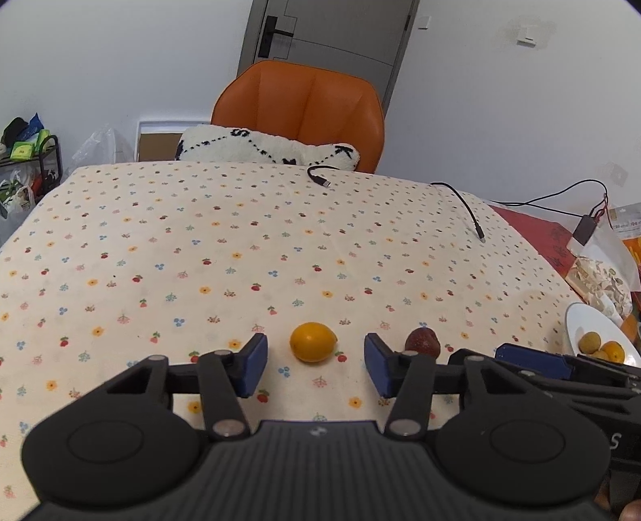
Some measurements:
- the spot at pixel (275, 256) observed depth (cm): 24.5
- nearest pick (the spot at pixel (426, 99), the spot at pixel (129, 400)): spot at pixel (129, 400)
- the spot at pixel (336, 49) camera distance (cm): 130.7
